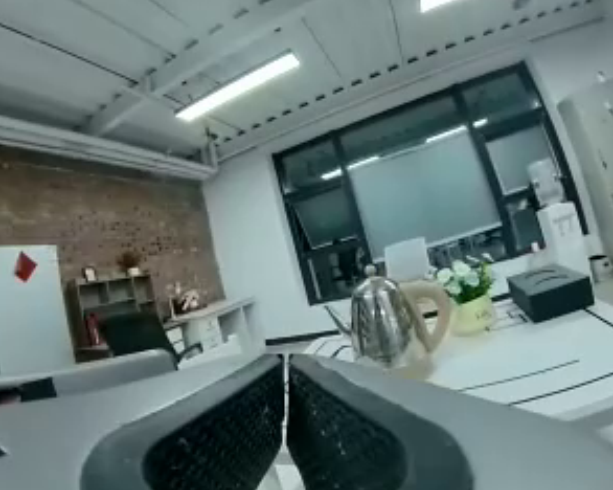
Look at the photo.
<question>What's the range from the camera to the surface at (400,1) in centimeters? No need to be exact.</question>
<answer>220cm.</answer>
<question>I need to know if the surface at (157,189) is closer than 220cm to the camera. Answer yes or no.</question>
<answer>No.</answer>
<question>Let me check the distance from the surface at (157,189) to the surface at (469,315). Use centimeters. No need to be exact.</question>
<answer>383cm.</answer>
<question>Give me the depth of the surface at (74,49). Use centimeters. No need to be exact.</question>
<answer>171cm.</answer>
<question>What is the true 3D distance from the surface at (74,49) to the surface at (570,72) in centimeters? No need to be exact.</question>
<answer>500cm.</answer>
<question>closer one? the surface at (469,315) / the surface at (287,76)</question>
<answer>The surface at (469,315).</answer>
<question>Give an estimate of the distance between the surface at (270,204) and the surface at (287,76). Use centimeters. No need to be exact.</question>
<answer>174cm.</answer>
